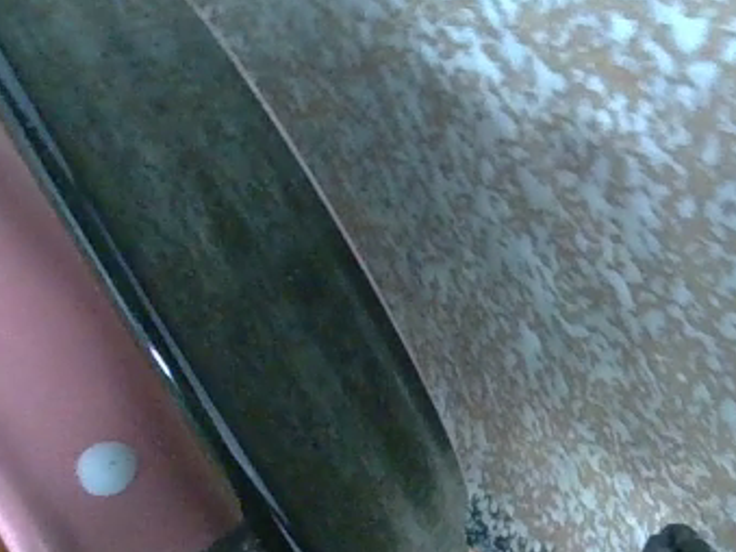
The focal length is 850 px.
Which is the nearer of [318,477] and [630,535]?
[318,477]

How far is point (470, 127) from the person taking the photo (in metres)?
0.164

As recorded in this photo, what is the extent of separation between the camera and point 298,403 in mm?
103

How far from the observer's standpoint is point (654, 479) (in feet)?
0.554

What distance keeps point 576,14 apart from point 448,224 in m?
0.079

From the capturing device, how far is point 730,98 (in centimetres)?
10.3

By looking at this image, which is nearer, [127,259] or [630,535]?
[127,259]

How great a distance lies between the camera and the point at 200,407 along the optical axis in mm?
85

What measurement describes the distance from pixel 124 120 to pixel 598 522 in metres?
0.154

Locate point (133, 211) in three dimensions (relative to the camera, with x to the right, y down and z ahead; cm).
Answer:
(-2.4, -0.7, 9.0)

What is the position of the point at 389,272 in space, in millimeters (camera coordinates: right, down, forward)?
(7, -1, 243)

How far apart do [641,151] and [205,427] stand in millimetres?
76

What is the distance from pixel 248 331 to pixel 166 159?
23mm

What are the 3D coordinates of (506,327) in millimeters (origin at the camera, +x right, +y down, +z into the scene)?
(32, 12, 194)

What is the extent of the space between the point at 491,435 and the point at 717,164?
0.142m

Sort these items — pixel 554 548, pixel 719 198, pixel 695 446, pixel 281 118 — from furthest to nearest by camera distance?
pixel 281 118 → pixel 554 548 → pixel 695 446 → pixel 719 198

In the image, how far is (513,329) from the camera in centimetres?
19.1

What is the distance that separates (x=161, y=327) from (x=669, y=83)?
2.86 inches

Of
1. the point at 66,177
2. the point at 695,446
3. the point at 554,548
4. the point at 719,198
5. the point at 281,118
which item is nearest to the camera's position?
the point at 66,177

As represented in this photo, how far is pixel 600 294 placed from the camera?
0.501ft

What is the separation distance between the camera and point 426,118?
0.584 ft

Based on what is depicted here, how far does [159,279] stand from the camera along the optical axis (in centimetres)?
8.9

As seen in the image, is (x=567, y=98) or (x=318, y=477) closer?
(x=318, y=477)
